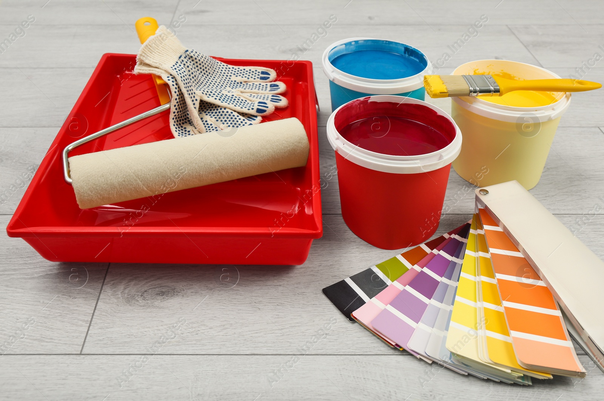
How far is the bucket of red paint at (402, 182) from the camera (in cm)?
66.2
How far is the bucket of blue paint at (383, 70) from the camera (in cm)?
83.6
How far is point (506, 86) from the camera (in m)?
0.693
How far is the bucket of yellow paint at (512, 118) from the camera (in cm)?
74.8
